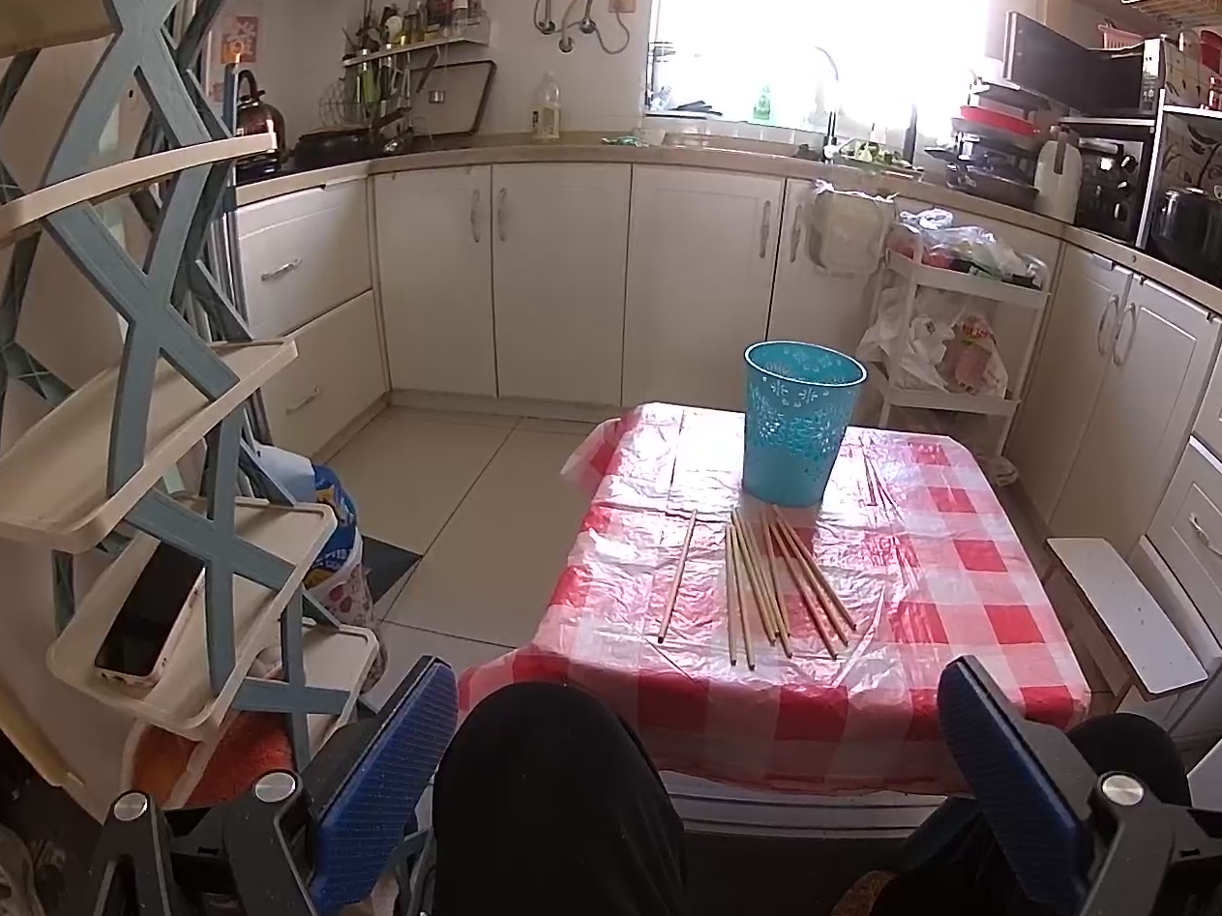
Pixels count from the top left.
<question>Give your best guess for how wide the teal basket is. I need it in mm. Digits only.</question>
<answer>112</answer>
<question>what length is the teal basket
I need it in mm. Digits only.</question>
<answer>198</answer>
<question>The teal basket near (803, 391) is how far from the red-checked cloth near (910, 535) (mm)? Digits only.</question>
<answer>215</answer>
